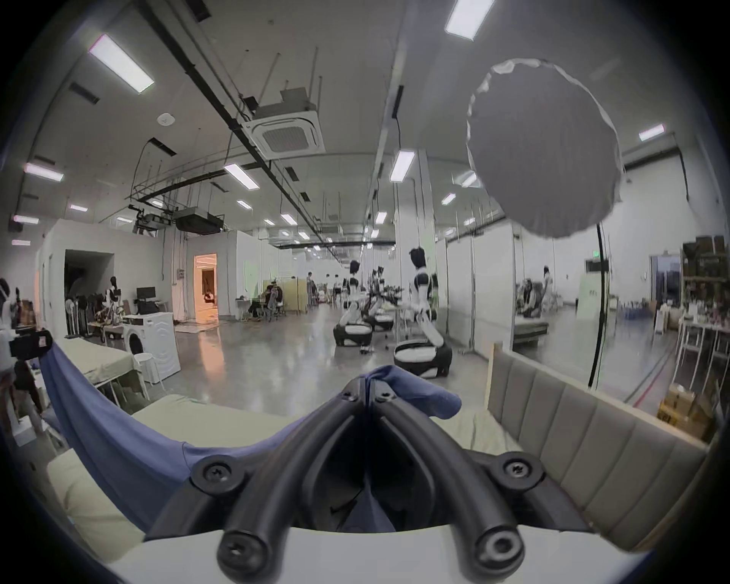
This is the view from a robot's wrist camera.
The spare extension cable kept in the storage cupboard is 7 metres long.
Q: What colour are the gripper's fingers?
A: The gripper's fingers are black.
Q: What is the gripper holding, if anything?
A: A piece of blue fabric
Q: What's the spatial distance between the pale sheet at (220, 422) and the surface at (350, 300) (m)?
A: around 3.19 m
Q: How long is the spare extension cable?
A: 7 metres
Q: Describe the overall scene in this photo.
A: This is a large indoor workspace with white walls, a shiny grey floor and rows of bright ceiling lights. Several black-and-white robots stand around the room, and there is a bed with a padded headboard in the foreground. A doorway on the left glows with warm orange light.
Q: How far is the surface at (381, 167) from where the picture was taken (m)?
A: around 6.40 m
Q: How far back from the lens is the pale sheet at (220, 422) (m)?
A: around 0.82 m
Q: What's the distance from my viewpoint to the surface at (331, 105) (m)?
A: around 3.76 m
